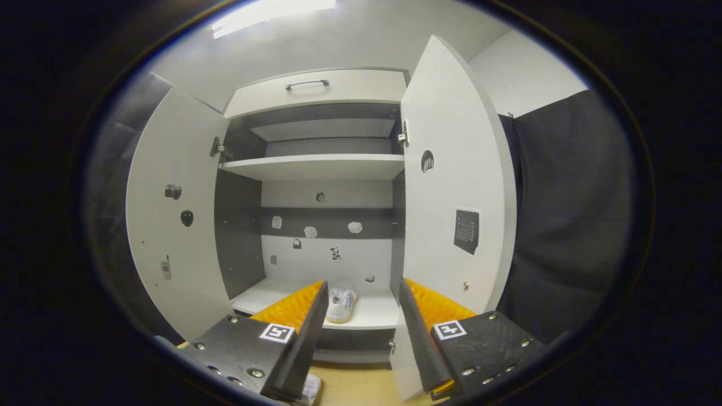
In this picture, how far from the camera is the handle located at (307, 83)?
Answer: around 343 millimetres
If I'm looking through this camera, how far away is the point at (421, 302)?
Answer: around 102 millimetres
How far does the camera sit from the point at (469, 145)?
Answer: around 132 millimetres
